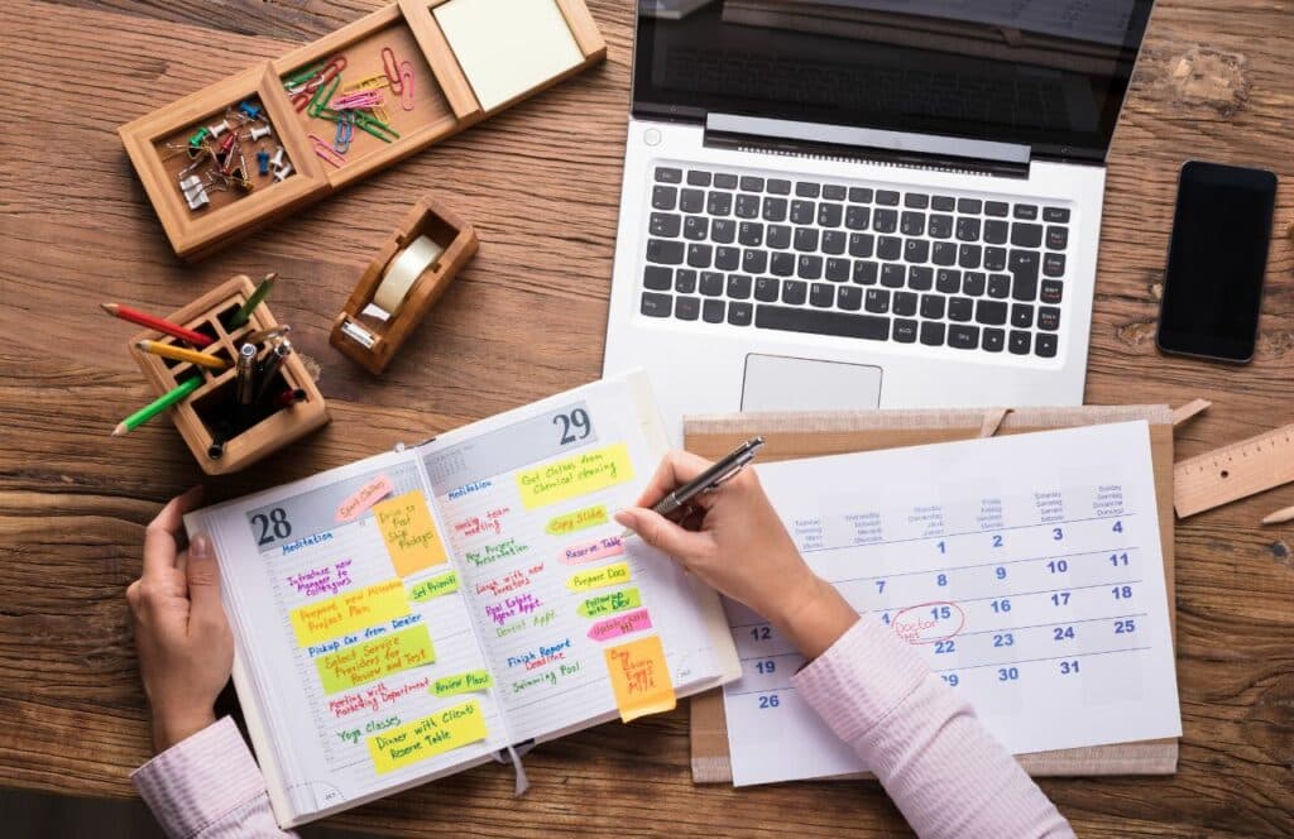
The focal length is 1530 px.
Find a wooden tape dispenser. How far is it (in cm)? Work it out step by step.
Position in the image: (402, 283)
Endpoints: (351, 358), (453, 212)
Span in the image = √((453 − 351)² + (358 − 212)²) = 178 px
Physical span ≈ 11.6 cm
Depth = focal length × physical span ÷ span in the image = 1530 × 11.6 ÷ 178 = 99.7 cm
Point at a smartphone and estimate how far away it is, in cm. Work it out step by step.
Position in the image: (1218, 262)
Endpoints: (1204, 358), (1231, 166)
Span in the image = √((1231 − 1204)² + (358 − 166)²) = 194 px
Physical span ≈ 13.3 cm
Depth = focal length × physical span ÷ span in the image = 1530 × 13.3 ÷ 194 = 104.9 cm
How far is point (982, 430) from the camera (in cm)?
102.1
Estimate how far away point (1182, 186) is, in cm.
105.3
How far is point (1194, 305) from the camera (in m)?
1.045
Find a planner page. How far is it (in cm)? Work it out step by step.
Position in the image: (976, 589)
Endpoints: (736, 636), (1163, 559)
Span in the image = √((1163 − 736)² + (636 − 559)²) = 434 px
Physical span ≈ 29.0 cm
Depth = focal length × physical span ÷ span in the image = 1530 × 29.0 ÷ 434 = 102.2 cm
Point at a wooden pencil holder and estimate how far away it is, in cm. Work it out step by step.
Position in the image: (223, 384)
Endpoints: (183, 307), (269, 452)
Span in the image = √((269 − 183)² + (452 − 307)²) = 169 px
Physical span ≈ 10.5 cm
Depth = focal length × physical span ÷ span in the image = 1530 × 10.5 ÷ 169 = 95.1 cm
